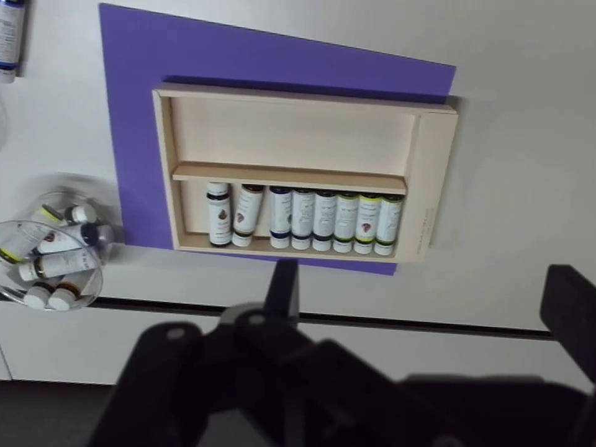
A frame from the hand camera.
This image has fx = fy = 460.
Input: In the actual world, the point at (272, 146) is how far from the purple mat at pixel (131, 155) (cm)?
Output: That's roughly 14.8 centimetres.
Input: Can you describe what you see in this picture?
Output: A light wooden box with a row of small labelled bottles in its lower compartment sits on a purple sheet, with a clear container of more bottles to the left and dark gripper parts in the foreground.
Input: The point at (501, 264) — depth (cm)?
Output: That's 56.1 centimetres.
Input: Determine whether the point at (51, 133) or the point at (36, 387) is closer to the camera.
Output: The point at (51, 133) is nearer.
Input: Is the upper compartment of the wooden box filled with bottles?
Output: No, the upper compartment is empty.
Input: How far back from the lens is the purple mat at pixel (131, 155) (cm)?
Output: 49.4 centimetres or so.
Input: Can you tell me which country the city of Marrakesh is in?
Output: Morocco
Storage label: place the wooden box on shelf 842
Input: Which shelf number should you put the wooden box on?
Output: Shelf 842
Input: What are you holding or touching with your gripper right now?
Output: Your gripper doesn't appear to be holding or touching anything.
